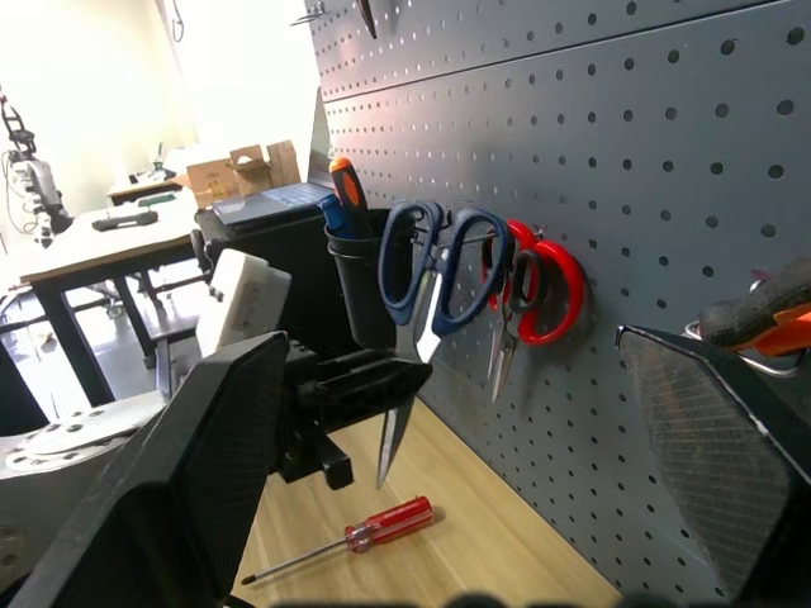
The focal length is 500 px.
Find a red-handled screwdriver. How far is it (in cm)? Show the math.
Pixel: (401, 519)
Edge pixels: (242, 585), (431, 507)
Size in the image = √((431 - 242)² + (585 - 507)²) = 204 px
Real size ≈ 17.8 cm
Depth = focal length · real size / size in the image = 500 · 17.8 / 204 = 43.6 cm
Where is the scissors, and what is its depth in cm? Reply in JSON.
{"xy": [536, 253], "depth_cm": 31.2}
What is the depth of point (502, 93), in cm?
32.2
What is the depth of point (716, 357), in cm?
7.9
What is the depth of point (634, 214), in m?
0.255
